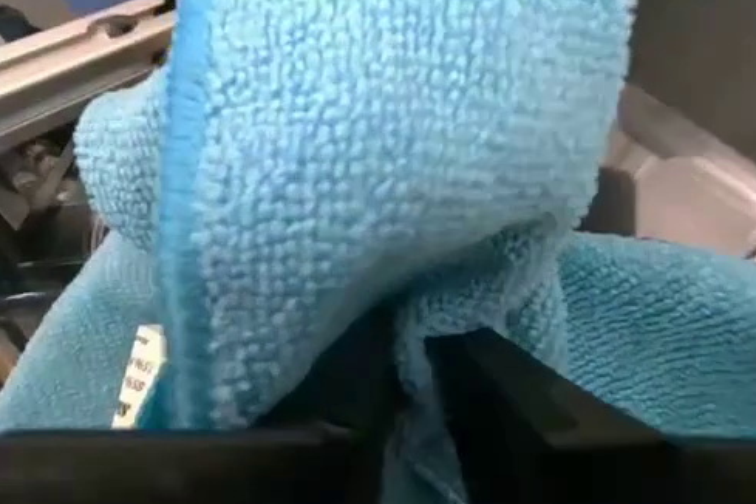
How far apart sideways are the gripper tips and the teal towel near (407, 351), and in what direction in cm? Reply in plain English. Measured sideways from the fingers, the position of the teal towel near (407, 351) is 0.5 cm to the left.
